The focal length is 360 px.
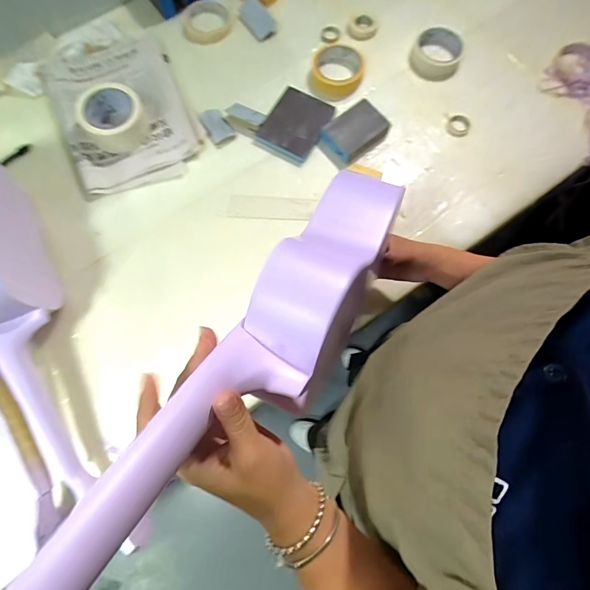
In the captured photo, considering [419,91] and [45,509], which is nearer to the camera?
[45,509]

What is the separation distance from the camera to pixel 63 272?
55.0 centimetres

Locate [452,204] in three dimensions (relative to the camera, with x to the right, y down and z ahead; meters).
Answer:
(0.254, -0.146, 0.581)

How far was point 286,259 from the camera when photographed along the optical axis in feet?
0.945

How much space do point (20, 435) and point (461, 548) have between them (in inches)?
20.39

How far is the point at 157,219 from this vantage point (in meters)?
0.581

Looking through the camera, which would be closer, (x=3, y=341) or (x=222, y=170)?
(x=3, y=341)

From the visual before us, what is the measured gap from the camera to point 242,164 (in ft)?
2.014

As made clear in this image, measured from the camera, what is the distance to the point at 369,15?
610mm

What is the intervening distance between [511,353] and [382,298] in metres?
0.356

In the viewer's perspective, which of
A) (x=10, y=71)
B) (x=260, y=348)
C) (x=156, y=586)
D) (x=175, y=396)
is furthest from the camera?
(x=156, y=586)

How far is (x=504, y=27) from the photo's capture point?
611 millimetres

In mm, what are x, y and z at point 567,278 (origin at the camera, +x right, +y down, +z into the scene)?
(167, -10, 221)

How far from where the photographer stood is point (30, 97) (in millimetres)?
661

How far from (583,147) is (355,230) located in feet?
1.716

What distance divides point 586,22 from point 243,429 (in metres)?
0.855

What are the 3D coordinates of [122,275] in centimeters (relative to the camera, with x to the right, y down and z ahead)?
(-27.4, -3.1, 57.1)

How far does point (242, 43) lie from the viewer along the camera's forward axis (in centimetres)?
67.8

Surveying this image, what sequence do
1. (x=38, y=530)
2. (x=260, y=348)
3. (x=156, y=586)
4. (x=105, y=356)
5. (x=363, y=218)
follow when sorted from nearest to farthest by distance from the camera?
(x=260, y=348), (x=363, y=218), (x=38, y=530), (x=105, y=356), (x=156, y=586)

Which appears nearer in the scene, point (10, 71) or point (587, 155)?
point (587, 155)

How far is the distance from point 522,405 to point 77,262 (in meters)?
0.591

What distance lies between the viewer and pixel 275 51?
636mm

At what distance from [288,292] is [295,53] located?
564 mm
